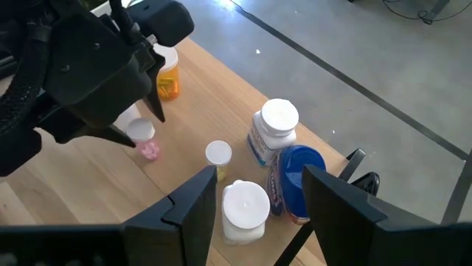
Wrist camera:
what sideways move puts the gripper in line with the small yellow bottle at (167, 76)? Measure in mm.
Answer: 101 millimeters left
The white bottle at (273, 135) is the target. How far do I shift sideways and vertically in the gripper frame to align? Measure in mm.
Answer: 23 millimeters right and 32 millimeters down
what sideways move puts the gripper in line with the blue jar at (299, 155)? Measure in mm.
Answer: 43 millimeters right
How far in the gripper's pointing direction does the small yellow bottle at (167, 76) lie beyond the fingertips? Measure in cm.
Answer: 20.9 centimeters
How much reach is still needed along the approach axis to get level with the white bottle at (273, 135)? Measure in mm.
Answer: 132 millimeters
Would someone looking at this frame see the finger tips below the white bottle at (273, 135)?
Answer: yes
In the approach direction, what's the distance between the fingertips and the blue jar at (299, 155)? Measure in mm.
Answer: 99 millimeters
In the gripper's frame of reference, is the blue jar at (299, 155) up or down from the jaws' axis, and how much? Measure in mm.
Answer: 39 millimeters down
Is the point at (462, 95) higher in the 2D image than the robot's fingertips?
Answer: yes
